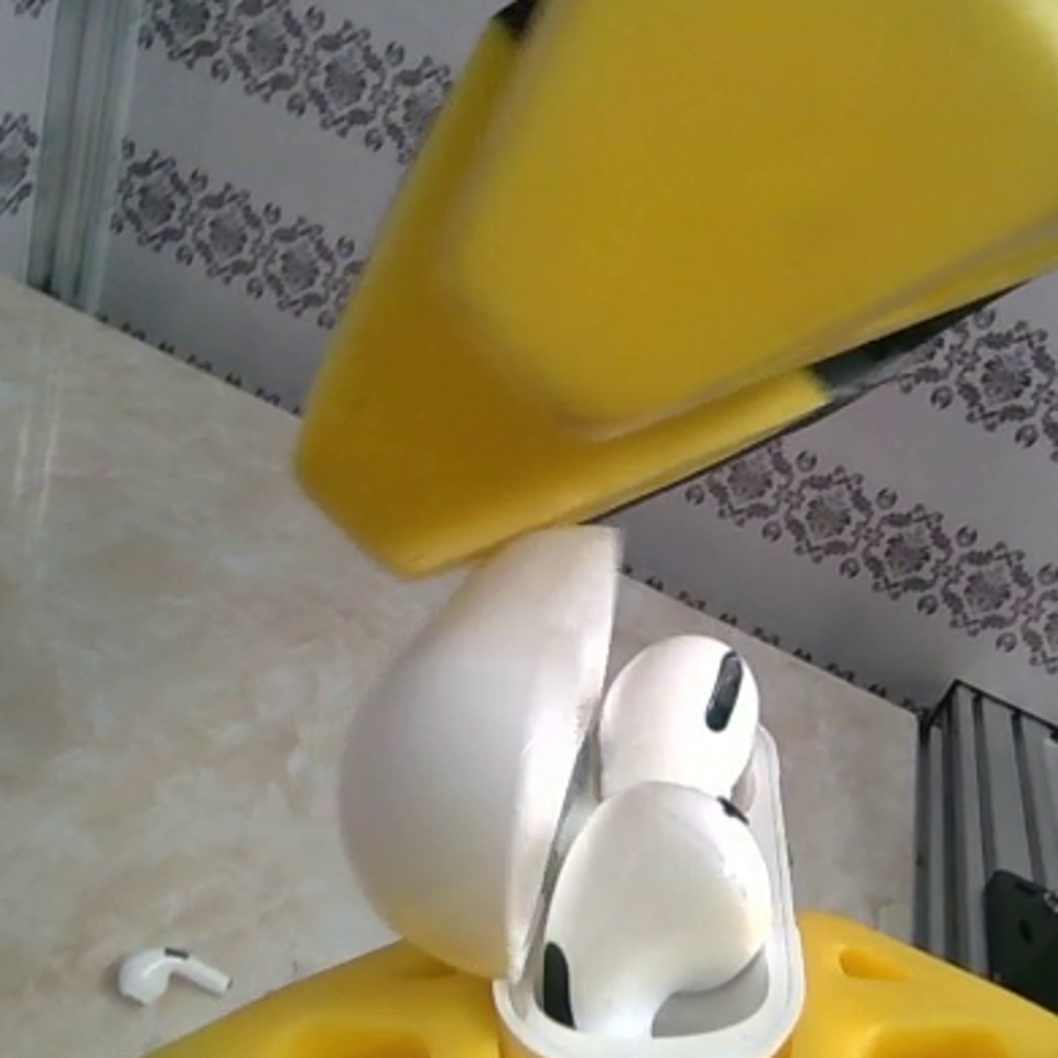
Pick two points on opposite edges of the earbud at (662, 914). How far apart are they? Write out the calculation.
Physical size ~ 1.5 cm
Edges: (552, 892), (766, 935)
Size in the image = sqrt((766 - 552)**2 + (935 - 892)**2) = 218 px
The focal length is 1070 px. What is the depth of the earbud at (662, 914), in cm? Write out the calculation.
Depth = focal length * physical size / size in the image = 1070 * 1.5 / 218 = 7.4 cm
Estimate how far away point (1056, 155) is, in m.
0.06
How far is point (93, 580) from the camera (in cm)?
49.4
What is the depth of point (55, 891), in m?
0.35
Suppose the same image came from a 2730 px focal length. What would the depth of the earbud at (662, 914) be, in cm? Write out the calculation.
Depth = focal length * physical size / size in the image = 2730 * 1.5 / 218 = 18.8 cm
